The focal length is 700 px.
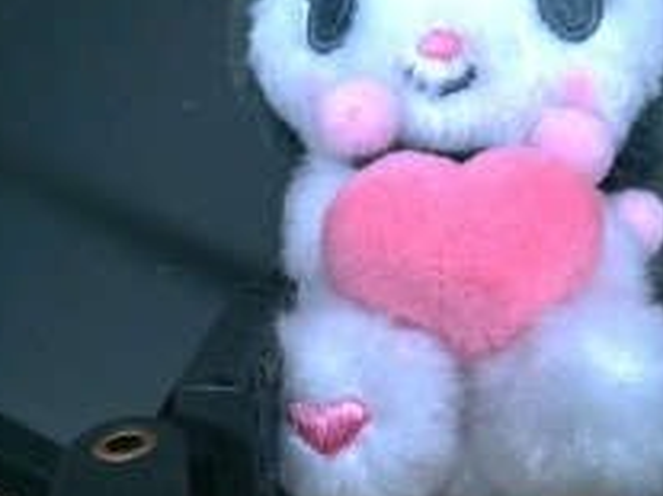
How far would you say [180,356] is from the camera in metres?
0.172

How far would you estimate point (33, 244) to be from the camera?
0.188 metres

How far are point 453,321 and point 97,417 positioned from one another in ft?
0.408

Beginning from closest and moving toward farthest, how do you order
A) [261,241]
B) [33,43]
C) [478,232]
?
1. [478,232]
2. [261,241]
3. [33,43]

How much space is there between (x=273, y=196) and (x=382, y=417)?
0.121 metres

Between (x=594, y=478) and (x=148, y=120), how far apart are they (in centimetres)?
16.3

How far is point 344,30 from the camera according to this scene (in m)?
0.079

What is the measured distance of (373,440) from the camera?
0.233ft

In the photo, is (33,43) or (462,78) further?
(33,43)

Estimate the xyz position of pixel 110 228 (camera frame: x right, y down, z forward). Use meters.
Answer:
(-0.057, -0.005, 0.187)

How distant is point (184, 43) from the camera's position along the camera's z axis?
0.684 ft

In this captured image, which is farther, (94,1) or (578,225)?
(94,1)

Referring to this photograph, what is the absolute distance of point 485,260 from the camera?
0.223 ft

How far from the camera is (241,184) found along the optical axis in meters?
0.189

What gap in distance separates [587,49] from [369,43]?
2.3 cm

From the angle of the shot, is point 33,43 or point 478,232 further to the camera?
point 33,43

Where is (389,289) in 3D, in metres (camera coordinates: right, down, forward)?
(0.006, 0.004, 0.071)

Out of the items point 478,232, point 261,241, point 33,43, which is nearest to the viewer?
point 478,232

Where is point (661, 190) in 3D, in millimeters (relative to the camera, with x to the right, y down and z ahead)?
(86, -15, 176)

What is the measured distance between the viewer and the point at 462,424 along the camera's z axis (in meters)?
0.071

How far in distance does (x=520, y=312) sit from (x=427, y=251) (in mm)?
11

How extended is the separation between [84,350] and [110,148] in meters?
0.056

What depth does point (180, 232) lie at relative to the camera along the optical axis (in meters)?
0.185
